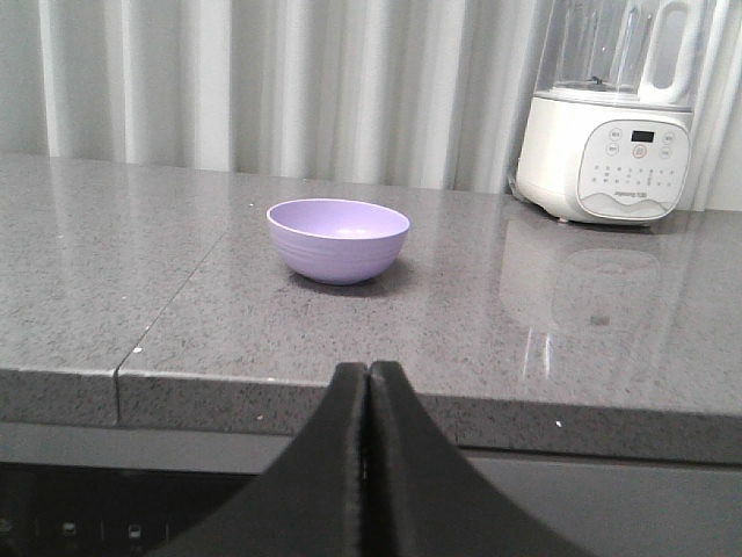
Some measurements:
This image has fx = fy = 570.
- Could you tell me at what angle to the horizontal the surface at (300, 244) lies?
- 74°
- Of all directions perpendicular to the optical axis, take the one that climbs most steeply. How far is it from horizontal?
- 69°
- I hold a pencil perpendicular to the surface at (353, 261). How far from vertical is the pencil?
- 67°
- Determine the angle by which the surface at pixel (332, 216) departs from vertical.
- 22°
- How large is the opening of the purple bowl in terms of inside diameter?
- 5 inches
